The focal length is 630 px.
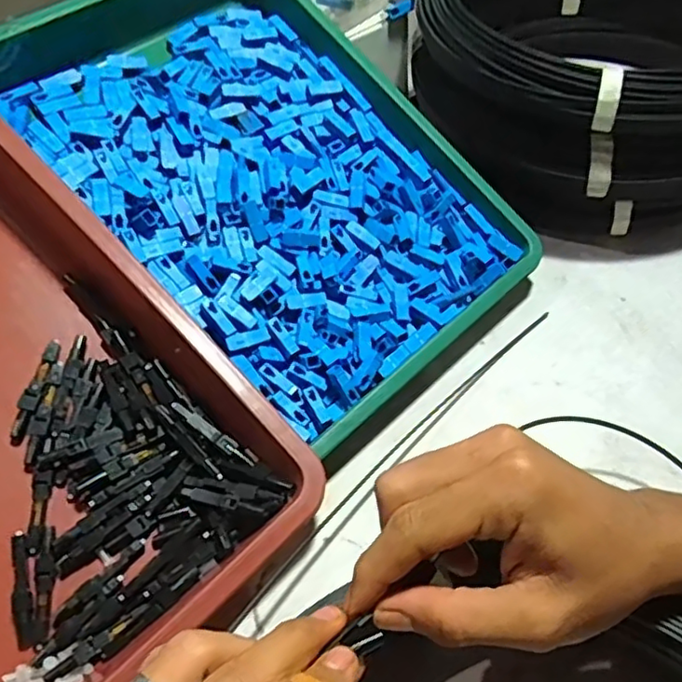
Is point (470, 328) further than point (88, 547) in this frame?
Yes

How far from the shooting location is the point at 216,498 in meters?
0.334

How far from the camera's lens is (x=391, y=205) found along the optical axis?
443mm

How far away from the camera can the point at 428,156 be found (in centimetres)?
46.0

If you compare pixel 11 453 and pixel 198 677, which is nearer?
pixel 198 677

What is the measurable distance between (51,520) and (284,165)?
0.852ft

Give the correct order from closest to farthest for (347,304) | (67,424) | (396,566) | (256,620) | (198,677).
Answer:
1. (198,677)
2. (396,566)
3. (256,620)
4. (67,424)
5. (347,304)

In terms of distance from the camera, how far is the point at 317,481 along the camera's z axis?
0.329 m

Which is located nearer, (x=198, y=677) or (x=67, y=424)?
(x=198, y=677)

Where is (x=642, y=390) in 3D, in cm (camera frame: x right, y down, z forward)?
(19.4, 3.2, 38.6)

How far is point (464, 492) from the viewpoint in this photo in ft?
0.705

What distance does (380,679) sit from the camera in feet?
0.956

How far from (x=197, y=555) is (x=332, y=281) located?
0.597ft

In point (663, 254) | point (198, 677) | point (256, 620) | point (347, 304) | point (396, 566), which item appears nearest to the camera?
point (198, 677)

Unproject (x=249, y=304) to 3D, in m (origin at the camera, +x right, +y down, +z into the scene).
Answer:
(-0.053, -0.021, 0.390)

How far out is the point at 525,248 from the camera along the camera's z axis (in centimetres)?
43.1

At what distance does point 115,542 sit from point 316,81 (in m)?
0.332

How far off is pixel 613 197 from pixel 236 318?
27.7 centimetres

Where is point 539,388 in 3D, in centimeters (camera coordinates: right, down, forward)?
(13.1, 3.1, 40.0)

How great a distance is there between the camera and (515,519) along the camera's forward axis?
8.15 inches

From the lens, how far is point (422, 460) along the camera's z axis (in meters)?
0.239

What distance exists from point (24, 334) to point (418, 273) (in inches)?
9.31

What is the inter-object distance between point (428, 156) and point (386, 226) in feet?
0.221
